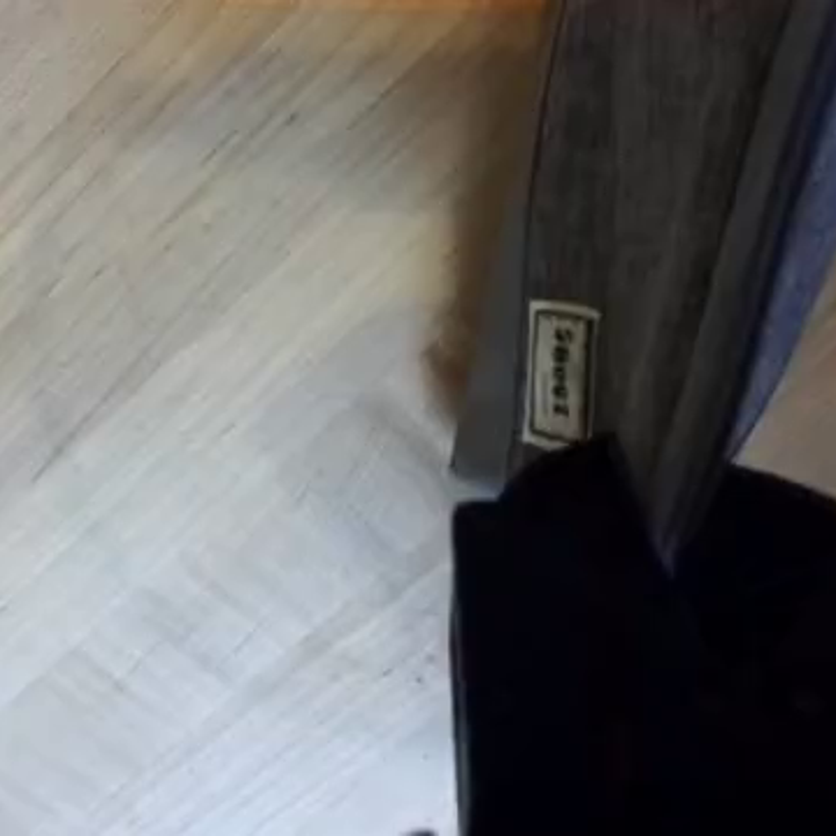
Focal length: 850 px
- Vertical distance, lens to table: 24.9cm
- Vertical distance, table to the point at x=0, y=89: 0.0cm
